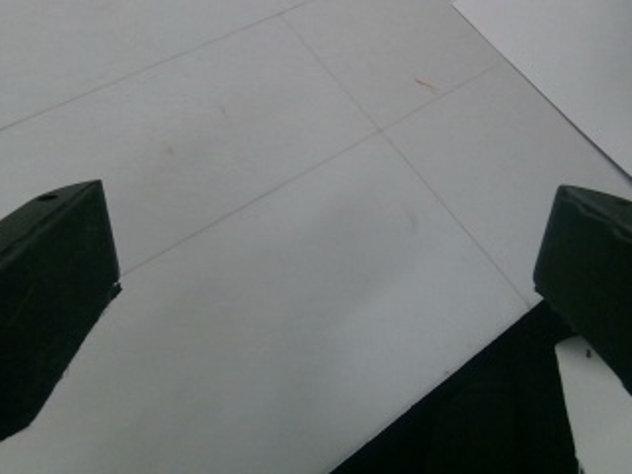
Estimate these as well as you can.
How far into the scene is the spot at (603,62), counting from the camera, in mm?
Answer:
It's about 254 mm away.
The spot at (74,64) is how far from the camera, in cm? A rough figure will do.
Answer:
The spot at (74,64) sits about 21 cm away.
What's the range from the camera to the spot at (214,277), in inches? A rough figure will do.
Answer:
7 in, roughly.
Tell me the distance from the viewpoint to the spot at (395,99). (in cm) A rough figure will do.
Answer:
The camera is 23 cm from the spot at (395,99).
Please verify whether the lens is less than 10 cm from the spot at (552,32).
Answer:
No
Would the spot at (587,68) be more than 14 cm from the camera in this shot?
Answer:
Yes
